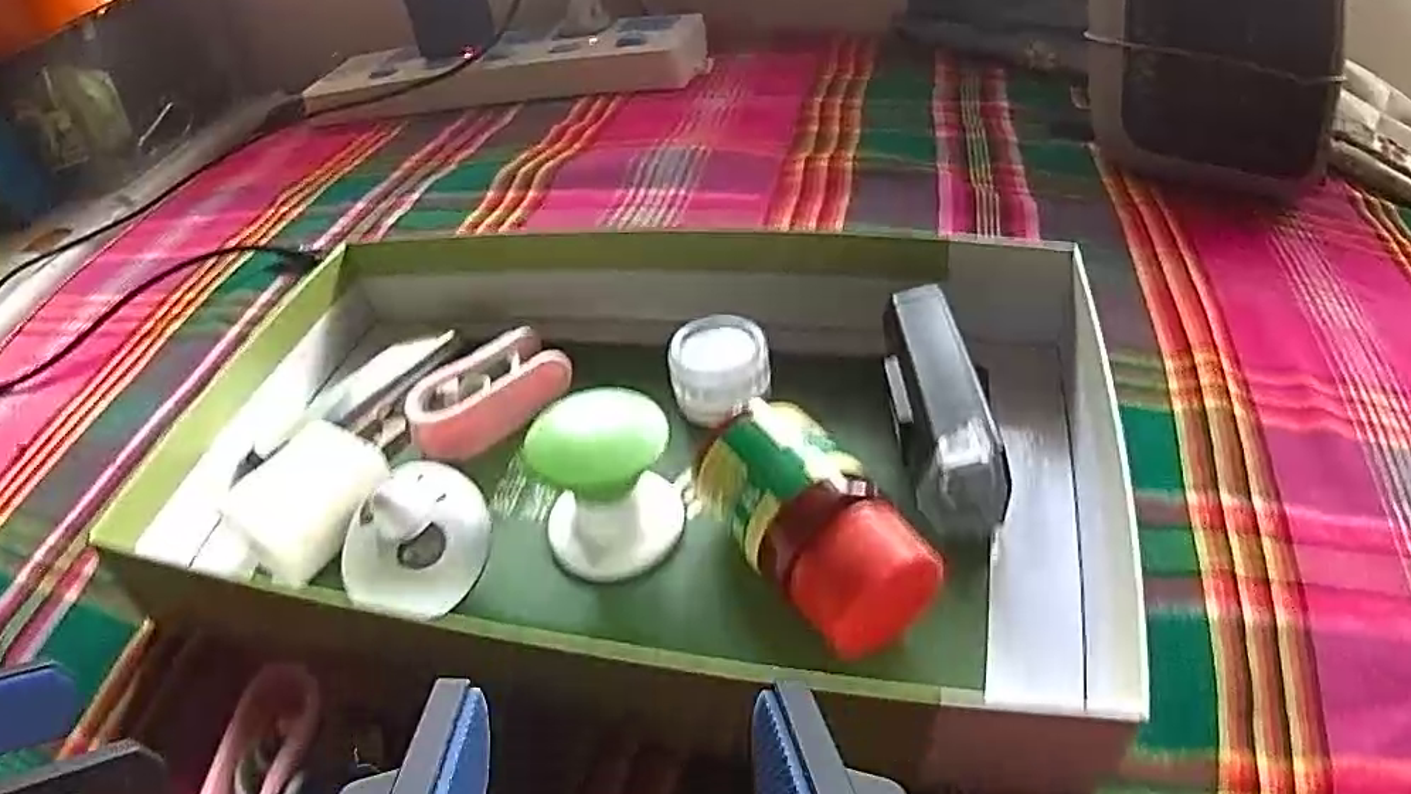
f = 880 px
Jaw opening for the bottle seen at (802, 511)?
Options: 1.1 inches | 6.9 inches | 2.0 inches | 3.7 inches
1.1 inches
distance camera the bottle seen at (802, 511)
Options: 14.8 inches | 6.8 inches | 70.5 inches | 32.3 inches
6.8 inches
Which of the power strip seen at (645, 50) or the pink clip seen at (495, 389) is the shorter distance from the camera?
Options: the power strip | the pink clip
the pink clip
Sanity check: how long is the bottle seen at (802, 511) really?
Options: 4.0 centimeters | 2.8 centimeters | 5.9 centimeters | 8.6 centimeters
5.9 centimeters
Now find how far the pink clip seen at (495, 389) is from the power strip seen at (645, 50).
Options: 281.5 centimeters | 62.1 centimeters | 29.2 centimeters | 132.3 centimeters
29.2 centimeters
